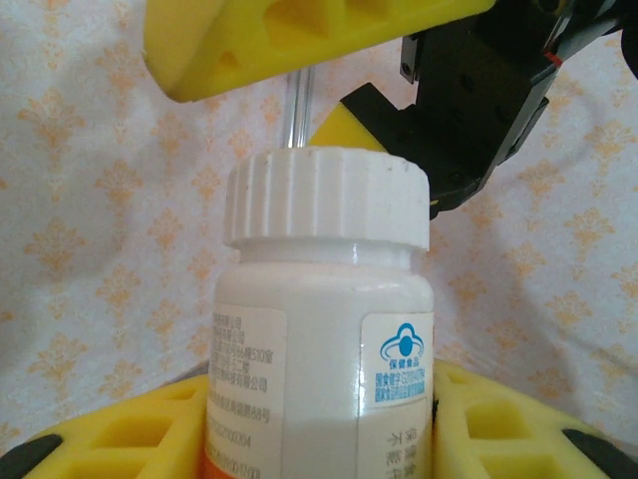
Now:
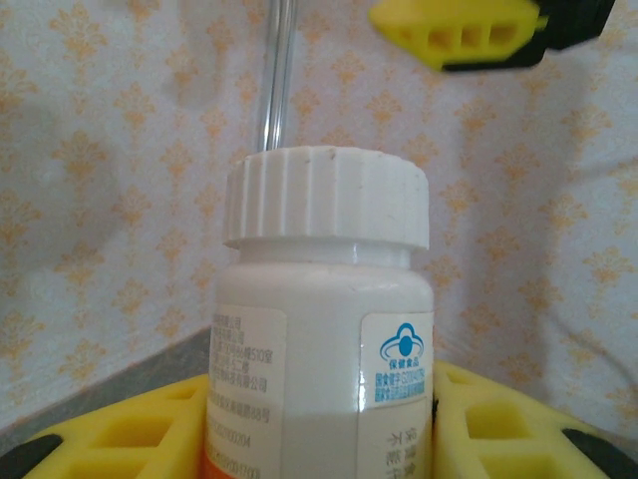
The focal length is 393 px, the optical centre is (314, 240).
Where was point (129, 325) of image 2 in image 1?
[162, 345]
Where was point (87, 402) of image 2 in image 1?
hidden
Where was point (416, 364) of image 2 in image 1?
on the gripper
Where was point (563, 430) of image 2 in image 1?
on the gripper
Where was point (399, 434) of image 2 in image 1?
on the gripper
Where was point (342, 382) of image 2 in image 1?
moved
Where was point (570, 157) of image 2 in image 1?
[595, 172]
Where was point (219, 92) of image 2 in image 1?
[246, 115]
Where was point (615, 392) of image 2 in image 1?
out of view
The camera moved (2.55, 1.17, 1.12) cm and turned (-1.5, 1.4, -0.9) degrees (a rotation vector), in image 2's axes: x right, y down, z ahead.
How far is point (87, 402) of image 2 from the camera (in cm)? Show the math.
In image 1: hidden, so can't triangulate
Estimated depth ≈ 46.0 cm
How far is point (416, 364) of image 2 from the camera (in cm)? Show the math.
In image 1: it moves with the camera, so can't triangulate
Estimated depth ≈ 6.4 cm
